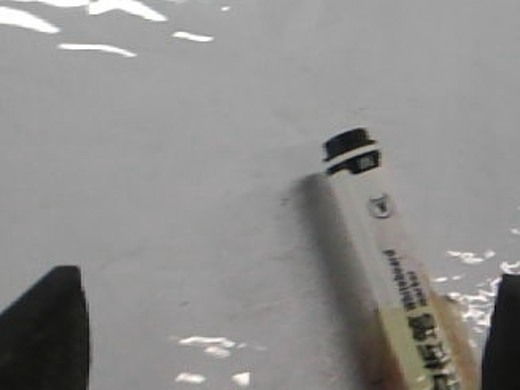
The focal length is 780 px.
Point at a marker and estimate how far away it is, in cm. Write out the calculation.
Pixel: (425, 336)
Edge pixels: (384, 337), (454, 315)
Span in the image = √((454 - 384)² + (337 - 315)²) = 73 px
Real span ≈ 2.0 cm
Depth = focal length · real span / span in the image = 780 · 2.0 / 73 = 21.4 cm
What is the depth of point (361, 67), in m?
0.240
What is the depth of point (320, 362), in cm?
20.5
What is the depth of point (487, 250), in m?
0.237
